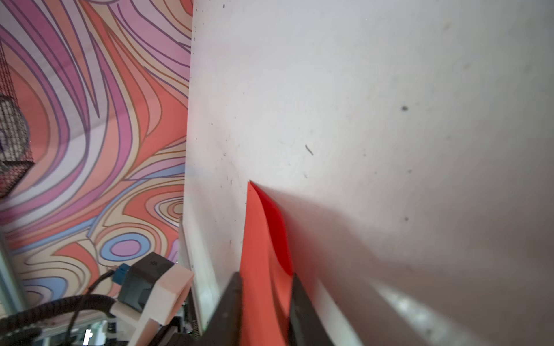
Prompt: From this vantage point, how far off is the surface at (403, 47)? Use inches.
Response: 2.6 inches

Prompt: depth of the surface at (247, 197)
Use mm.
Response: 167 millimetres

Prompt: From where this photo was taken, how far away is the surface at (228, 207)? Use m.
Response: 0.216 metres

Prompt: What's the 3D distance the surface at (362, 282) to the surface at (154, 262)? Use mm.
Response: 167 millimetres

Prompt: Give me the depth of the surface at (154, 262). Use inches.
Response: 6.7 inches

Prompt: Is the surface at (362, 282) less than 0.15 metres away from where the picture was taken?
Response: yes

